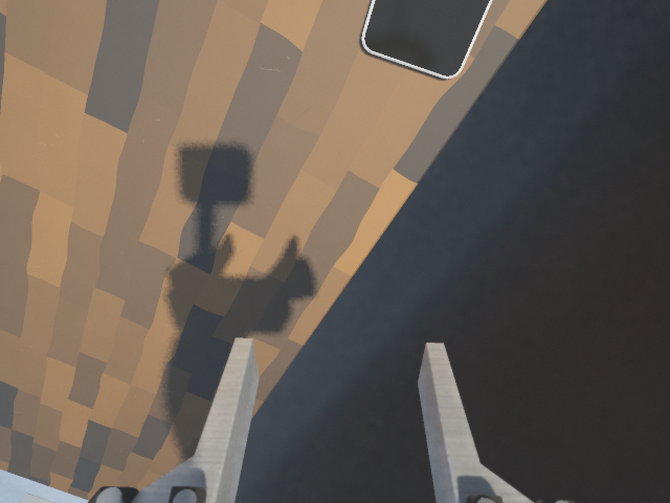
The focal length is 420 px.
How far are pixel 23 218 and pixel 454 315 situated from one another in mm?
435

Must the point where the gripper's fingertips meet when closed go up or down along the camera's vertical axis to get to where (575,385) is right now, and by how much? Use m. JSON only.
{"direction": "down", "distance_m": 0.032}

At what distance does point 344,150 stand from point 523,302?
183 millimetres

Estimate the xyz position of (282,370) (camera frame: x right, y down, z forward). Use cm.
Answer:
(-6.4, 14.5, 51.6)

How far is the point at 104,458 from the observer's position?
2.251ft

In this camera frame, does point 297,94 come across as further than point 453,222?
No

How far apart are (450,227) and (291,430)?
0.395 m

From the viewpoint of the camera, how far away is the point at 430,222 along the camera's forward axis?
49.1 cm

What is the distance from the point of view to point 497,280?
308 millimetres

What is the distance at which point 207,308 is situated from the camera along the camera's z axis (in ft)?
1.554

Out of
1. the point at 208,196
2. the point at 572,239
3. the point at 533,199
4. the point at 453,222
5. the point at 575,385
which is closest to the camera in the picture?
the point at 575,385

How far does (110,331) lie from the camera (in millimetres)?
515

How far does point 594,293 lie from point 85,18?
0.393 m

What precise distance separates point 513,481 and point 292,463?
0.402 metres

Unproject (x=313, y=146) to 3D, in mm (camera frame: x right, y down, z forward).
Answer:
(-18, -88, 355)

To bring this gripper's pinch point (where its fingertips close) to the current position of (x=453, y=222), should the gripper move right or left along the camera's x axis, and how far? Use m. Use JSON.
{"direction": "right", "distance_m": 0.119}

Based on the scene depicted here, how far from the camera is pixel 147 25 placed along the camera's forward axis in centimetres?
31.9

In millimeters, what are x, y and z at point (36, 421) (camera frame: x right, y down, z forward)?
(-458, 261, 649)

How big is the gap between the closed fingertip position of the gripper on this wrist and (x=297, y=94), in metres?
0.262

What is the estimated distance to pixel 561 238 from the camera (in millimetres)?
264

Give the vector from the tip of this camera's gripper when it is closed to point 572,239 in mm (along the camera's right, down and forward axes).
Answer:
(141, -40, 128)

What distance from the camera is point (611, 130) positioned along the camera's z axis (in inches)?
10.51

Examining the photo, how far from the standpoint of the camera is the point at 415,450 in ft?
1.000

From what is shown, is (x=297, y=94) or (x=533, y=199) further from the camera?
(x=297, y=94)

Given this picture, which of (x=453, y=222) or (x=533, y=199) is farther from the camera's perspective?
(x=453, y=222)

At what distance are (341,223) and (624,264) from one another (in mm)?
231

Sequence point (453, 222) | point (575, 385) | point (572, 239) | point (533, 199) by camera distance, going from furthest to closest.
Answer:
point (453, 222), point (533, 199), point (572, 239), point (575, 385)
